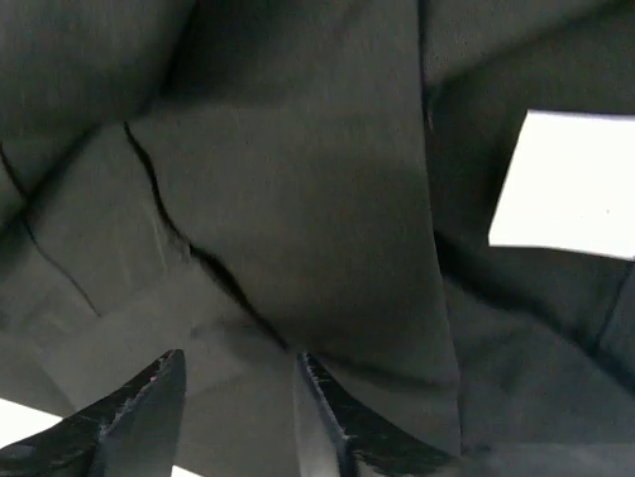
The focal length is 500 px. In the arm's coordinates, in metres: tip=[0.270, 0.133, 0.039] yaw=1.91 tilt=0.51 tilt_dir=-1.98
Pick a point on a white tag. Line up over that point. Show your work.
White tag: pixel (568, 184)
Going straight down, the gripper lands at: (261, 331)
Gap right in the image ~ 0.074 m
Gap up in the image ~ 0.059 m
Image right, in the arm's axes = (cos(yaw), sin(yaw)) = (cos(1.91), sin(1.91)) = (-0.333, 0.943)
Image up, in the arm's axes = (-sin(yaw), cos(yaw)) = (-0.943, -0.333)
Move = gap right * image right + gap up * image up = 0.074 * (-0.333, 0.943) + 0.059 * (-0.943, -0.333) = (-0.080, 0.050) m
New position = tip + move = (0.270, 0.133) + (-0.080, 0.050) = (0.190, 0.183) m
Distance to move = sqrt((-0.080)**2 + 0.050**2) = 0.094 m
Already lined up (within 0.02 m)? 0.094 >= 0.02, so no
